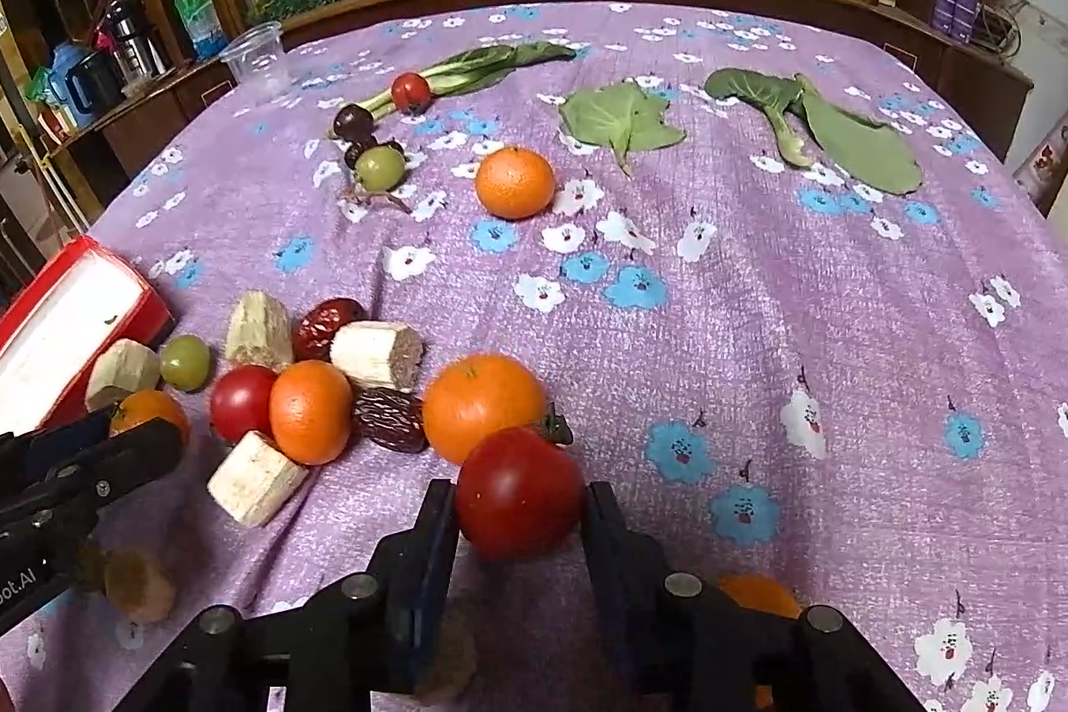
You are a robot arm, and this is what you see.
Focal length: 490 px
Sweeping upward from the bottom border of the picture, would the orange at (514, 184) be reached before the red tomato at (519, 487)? no
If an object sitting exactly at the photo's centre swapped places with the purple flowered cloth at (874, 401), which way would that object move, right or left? right
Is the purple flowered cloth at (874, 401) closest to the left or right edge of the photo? right
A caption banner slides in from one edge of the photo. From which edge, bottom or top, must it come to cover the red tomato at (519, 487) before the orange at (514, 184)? bottom
